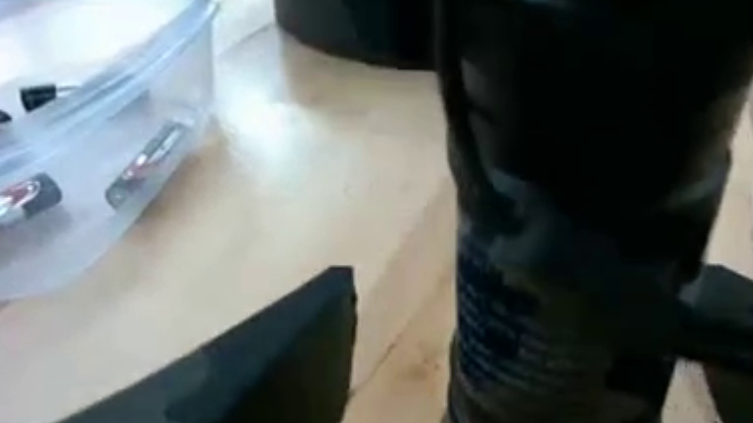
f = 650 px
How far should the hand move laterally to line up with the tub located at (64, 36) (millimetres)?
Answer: 205 to the left
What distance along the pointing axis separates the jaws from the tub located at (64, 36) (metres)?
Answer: 0.217
